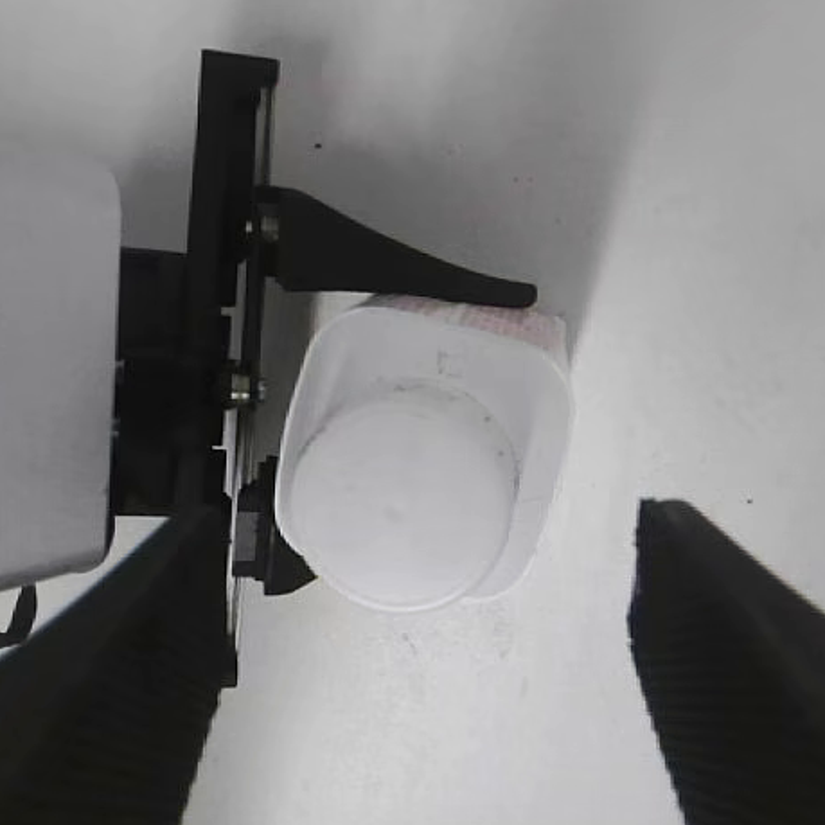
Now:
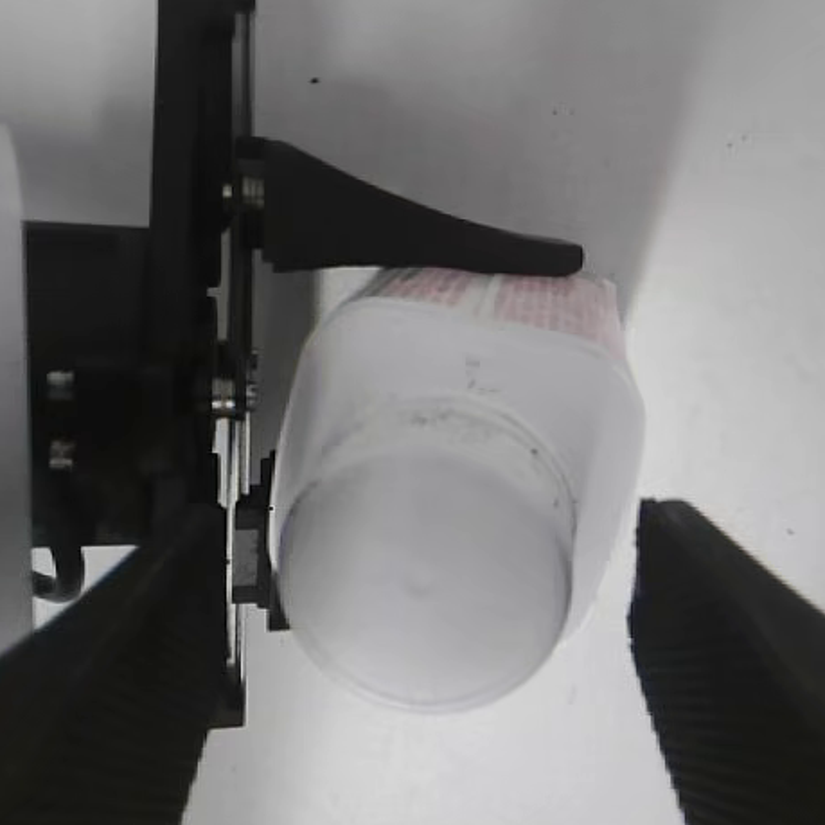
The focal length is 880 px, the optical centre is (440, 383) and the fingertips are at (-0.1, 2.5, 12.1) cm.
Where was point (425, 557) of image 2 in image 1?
[402, 487]
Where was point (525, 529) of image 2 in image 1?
[476, 472]
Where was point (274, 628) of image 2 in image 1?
[269, 594]
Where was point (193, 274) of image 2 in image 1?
[219, 292]
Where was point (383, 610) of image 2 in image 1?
[368, 527]
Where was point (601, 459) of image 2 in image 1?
[539, 431]
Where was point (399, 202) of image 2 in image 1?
[390, 243]
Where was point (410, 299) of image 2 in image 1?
[395, 308]
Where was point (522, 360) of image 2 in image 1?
[481, 353]
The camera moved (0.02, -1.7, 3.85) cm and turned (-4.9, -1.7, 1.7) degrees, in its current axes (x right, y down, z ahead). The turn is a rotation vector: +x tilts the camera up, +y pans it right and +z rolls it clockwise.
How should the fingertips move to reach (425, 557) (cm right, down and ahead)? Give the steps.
Match in image 1: (402, 487)
Lens distortion: small
Without the rotation = (402, 487) rotated by (4.9, 1.7, -1.7) degrees = (430, 412)
Shift in y = 412 - 557 = -145 px
Pixels from centre = 412 - 383 = 29 px
Depth = (focal length × move down - pixels from centre × move ahead) / shift = (880 × (-1.7) - 29 × 3.85) / (-145) = (-1496 - 111.65) / (-145) = -1607.65 / (-145) = 11.1 cm
Right of the camera = (x - centre x) × depth / focal length = (425 - 440) × 11.1 / 880 = -0.2 cm
Down from the camera = (y - centre y) × depth / focal length = (557 - 383) × 11.1 / 880 = 2.2 cm
Offset = (right, down, depth) - fingertips = (-0.2, 2.2, 11.1) - (-0.1, 2.5, 12.1) = (-0.1, -0.3, -1.0) cm
Between the fingers? yes
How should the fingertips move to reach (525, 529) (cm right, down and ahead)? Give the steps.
Match in image 1: (476, 472)
Lens distortion: small
Without the rotation = (476, 472) rotated by (4.9, 1.7, -1.7) degrees = (503, 395)
Shift in y = 395 - 529 = -134 px
Pixels from centre = 395 - 383 = 12 px
Depth = (focal length × move down - pixels from centre × move ahead) / shift = (880 × (-1.7) - 12 × 3.85) / (-134) = (-1496 - 46.2) / (-134) = -1542.2 / (-134) = 11.5 cm
Right of the camera = (x - centre x) × depth / focal length = (525 - 440) × 11.5 / 880 = 1.1 cm
Down from the camera = (y - centre y) × depth / focal length = (529 - 383) × 11.5 / 880 = 1.9 cm
Offset = (right, down, depth) - fingertips = (1.1, 1.9, 11.5) - (-0.1, 2.5, 12.1) = (1.2, -0.6, -0.6) cm
Between the fingers? yes
